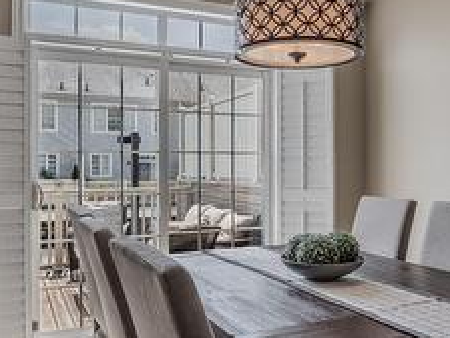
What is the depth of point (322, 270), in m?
2.06
